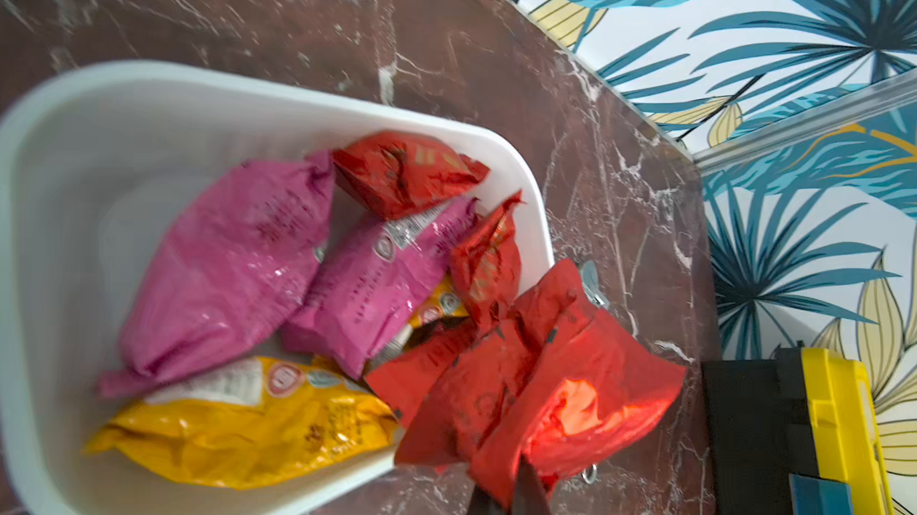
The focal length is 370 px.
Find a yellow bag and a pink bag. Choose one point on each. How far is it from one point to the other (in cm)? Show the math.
Yellow bag: pixel (260, 422), depth ≈ 15.2 cm
Pink bag: pixel (234, 264), depth ≈ 16.0 cm
Gap across the image ≈ 6.3 cm
Depth gap = 16.0 − 15.2 = 0.8 cm
Total distance = √(gap across the image² + depth gap²) = √(6.3² + 0.8²) = 6.4 cm
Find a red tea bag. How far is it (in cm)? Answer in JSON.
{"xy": [404, 173], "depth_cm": 20.0}
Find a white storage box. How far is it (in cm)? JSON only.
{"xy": [112, 145], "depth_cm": 14.3}
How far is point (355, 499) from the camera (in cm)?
21.6
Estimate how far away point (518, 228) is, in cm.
28.1
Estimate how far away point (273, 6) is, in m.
0.228
